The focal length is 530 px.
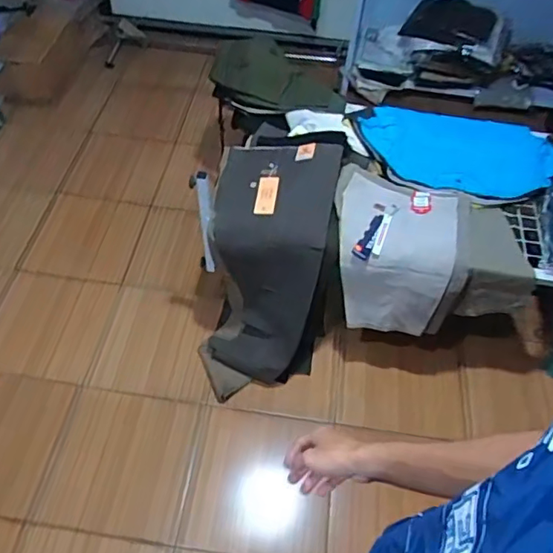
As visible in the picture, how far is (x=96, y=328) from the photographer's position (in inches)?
73.74

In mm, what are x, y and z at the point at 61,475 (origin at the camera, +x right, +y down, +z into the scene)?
(-640, 590, 1576)

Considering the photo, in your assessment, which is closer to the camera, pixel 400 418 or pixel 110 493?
pixel 110 493

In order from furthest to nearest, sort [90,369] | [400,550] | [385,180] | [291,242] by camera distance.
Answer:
[90,369], [385,180], [291,242], [400,550]

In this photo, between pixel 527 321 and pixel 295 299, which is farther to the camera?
pixel 527 321

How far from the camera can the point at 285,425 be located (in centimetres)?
173.8

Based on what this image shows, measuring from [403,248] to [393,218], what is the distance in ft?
0.330

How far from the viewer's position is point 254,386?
1.756 metres

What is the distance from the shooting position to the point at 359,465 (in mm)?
671

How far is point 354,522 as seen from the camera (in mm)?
1377

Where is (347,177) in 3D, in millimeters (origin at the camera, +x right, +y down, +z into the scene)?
(210, -294, 1565)

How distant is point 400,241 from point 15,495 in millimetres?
1317

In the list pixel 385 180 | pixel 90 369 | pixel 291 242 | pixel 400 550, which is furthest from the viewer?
pixel 90 369

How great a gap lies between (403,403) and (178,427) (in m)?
0.749

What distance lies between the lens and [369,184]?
157.1 cm

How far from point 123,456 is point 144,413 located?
0.137m

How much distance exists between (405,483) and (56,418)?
1316mm

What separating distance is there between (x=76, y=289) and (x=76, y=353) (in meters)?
0.229

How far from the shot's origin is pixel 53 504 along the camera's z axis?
60.23 inches

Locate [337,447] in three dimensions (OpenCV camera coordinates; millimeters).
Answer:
(80, 223, 702)

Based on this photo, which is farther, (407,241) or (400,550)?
(407,241)

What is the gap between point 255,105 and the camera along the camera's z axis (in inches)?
69.36

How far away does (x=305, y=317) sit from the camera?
1.626 meters
